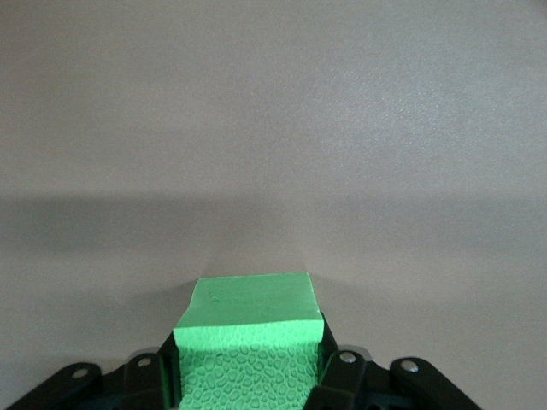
Relative to the camera, the green cube seen at (249, 328) sits at a depth of 12 centimeters.
Relative to the camera, the spot at (187, 31) sits at a depth of 17 centimeters.
Relative to the camera, the spot at (108, 200) sits at a depth of 17 centimeters.
